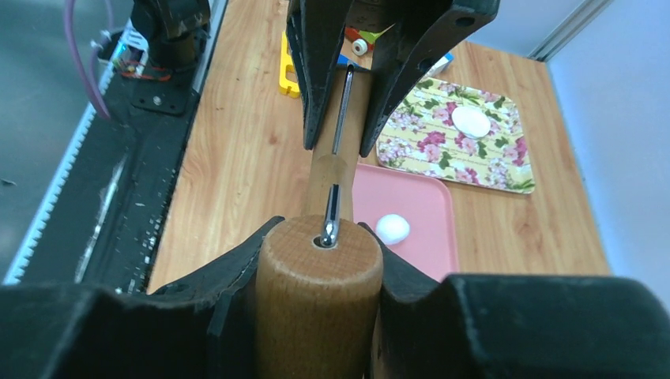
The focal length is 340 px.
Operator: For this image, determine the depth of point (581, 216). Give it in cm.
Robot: 61 cm.
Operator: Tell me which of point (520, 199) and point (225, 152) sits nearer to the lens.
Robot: Point (225, 152).
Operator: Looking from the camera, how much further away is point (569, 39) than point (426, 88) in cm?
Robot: 12 cm.
